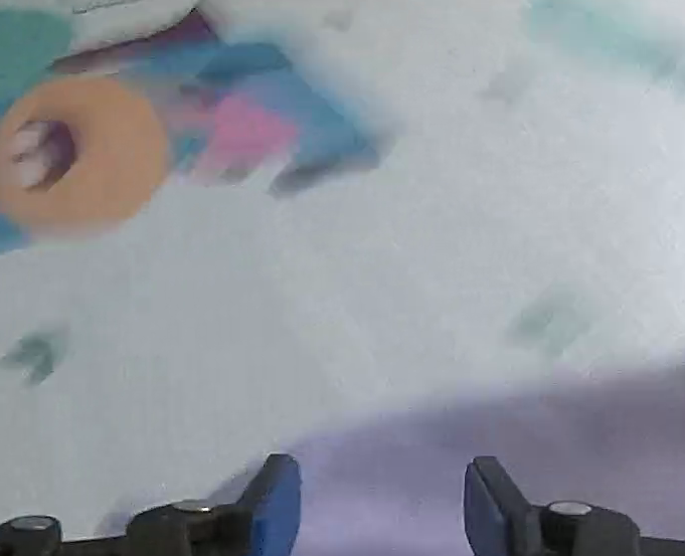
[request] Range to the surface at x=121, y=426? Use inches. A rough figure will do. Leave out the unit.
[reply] 9
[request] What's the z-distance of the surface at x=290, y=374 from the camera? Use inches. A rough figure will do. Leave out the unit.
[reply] 10
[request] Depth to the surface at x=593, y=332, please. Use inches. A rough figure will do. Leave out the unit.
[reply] 10
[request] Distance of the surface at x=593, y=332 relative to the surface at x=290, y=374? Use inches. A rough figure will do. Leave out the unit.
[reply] 4
